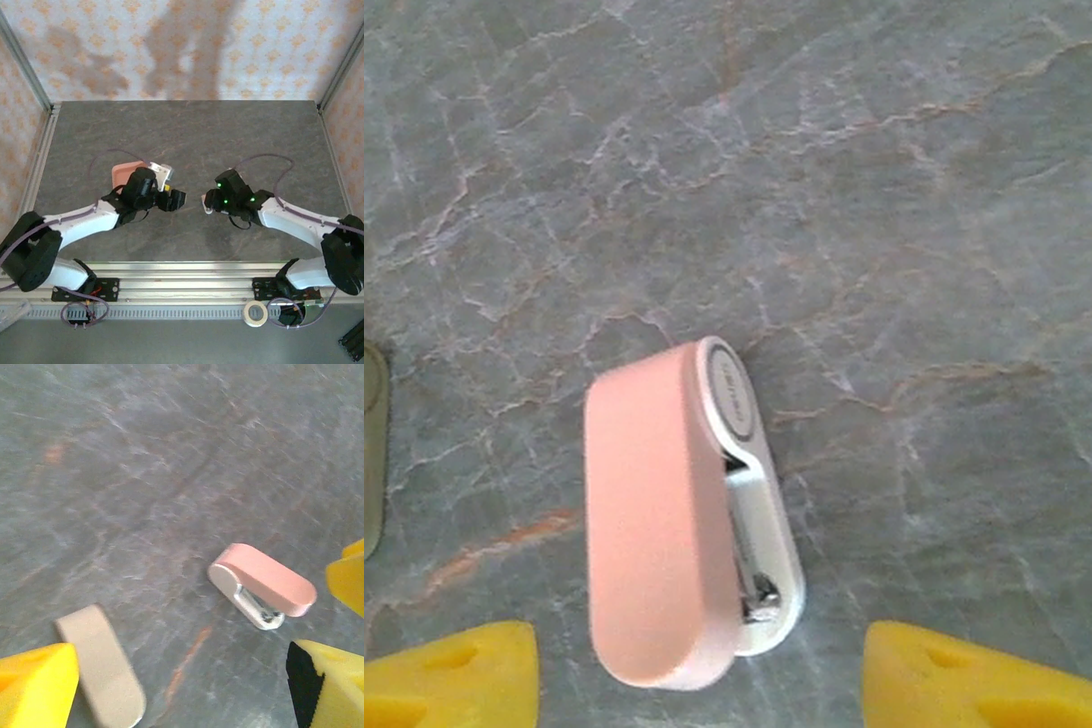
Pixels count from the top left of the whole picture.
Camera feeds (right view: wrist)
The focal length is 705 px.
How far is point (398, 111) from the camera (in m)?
0.20
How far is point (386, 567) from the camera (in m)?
0.20
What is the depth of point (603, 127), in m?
0.17
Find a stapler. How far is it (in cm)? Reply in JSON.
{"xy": [678, 524], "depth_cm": 11.8}
